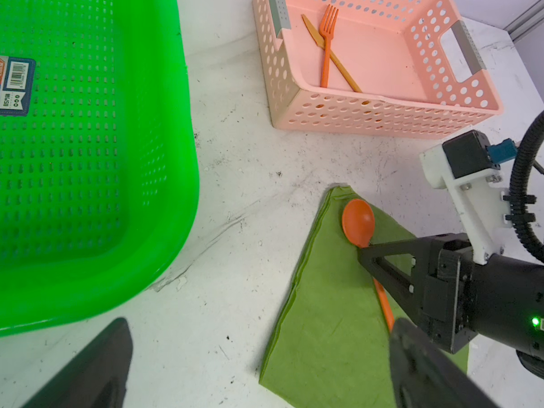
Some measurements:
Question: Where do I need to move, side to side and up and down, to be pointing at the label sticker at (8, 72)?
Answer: The alignment correction needed for the label sticker at (8, 72) in the tool frame is 8.4 inches left and 1.4 inches up.

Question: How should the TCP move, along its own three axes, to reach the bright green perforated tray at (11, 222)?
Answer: The TCP reaches the bright green perforated tray at (11, 222) after a tool-frame translation of 7.1 inches left, 1.9 inches down and 4.8 inches forward.

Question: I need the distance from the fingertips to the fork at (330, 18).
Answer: Right now, the fork at (330, 18) is 17.1 inches from the gripper tips.

